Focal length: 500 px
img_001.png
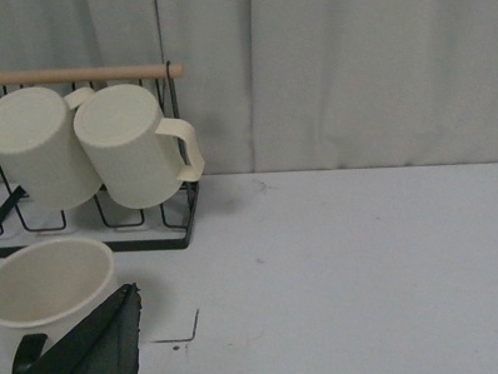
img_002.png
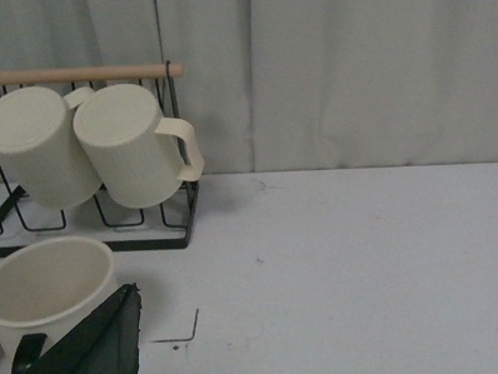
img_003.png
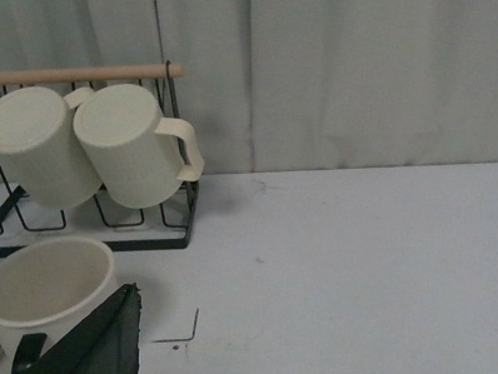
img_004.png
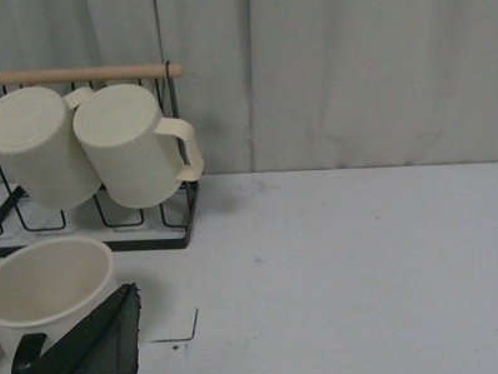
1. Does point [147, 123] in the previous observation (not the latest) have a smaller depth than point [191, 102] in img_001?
yes
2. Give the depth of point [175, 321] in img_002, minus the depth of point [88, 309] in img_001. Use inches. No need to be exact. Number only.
4
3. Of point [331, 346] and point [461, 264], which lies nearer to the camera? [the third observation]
point [331, 346]
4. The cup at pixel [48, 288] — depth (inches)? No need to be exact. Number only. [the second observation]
17
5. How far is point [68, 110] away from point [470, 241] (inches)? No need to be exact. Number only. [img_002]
16
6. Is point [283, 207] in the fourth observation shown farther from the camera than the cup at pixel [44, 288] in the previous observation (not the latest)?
yes
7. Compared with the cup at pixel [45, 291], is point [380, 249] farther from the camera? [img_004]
yes
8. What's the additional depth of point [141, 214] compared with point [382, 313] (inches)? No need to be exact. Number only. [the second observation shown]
4
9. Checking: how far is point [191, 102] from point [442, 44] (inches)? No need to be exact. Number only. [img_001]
11
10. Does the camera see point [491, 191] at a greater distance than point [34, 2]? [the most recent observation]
yes
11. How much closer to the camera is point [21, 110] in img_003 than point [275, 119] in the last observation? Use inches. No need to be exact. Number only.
6
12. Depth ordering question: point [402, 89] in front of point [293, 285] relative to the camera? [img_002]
no
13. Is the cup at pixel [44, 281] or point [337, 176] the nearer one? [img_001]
cup at pixel [44, 281]
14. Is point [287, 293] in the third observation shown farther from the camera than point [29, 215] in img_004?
no
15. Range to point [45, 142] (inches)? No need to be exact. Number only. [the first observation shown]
17
